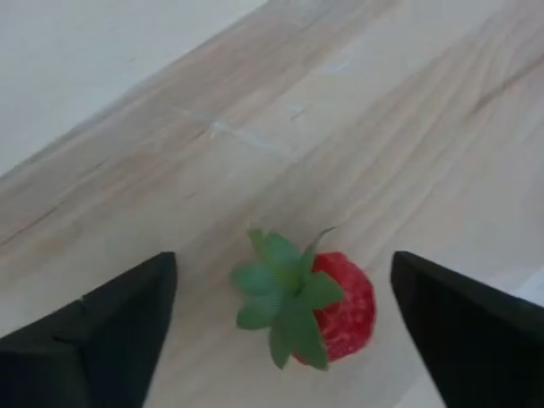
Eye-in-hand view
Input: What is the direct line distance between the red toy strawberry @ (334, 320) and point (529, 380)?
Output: Roughly 47 mm
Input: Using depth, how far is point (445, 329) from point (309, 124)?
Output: Roughly 70 mm
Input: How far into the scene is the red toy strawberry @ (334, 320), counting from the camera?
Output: Roughly 101 mm
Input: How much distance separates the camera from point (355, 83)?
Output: Roughly 123 mm
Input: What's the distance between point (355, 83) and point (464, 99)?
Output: Roughly 44 mm
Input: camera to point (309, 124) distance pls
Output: Roughly 119 mm
